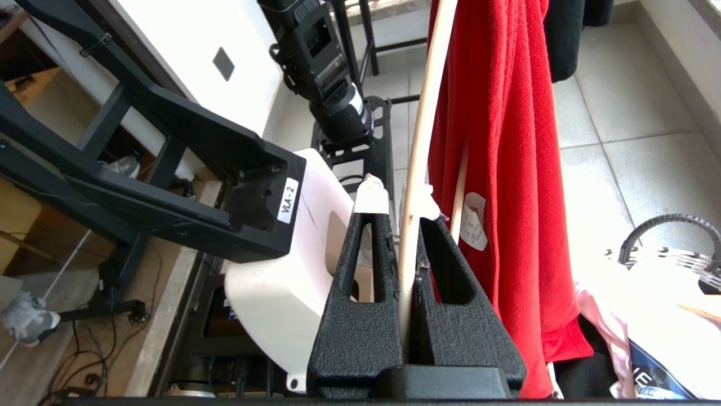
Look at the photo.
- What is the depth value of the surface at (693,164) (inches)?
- 40.3 in
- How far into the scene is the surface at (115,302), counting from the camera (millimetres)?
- 1168 mm
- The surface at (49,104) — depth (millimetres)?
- 1564 mm
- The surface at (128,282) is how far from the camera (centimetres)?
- 130.1 cm
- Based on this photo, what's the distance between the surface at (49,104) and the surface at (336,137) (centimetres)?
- 162.9 cm
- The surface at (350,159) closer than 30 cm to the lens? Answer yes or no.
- No
